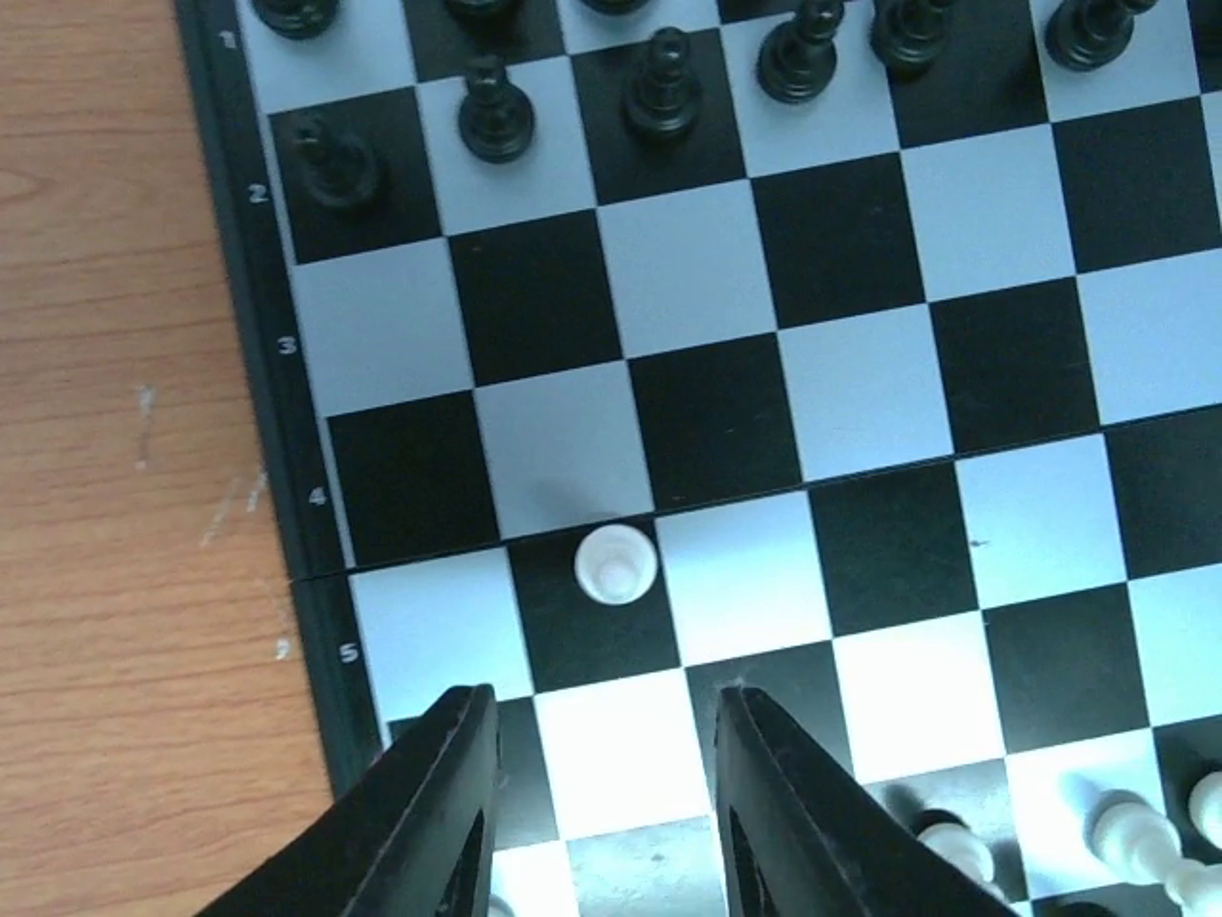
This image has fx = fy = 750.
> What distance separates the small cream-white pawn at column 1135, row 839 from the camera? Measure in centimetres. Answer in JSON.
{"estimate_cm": 15.0}
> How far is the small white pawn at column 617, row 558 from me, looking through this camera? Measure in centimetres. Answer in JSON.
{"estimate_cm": 14.7}
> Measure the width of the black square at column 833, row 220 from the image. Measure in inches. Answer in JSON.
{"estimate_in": 1.2}
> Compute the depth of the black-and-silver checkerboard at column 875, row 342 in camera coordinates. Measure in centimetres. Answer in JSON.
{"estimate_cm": 15.3}
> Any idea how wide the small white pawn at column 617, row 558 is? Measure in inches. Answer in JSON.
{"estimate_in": 0.6}
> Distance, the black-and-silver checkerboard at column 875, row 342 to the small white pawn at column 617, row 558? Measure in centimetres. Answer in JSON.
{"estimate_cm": 6.9}
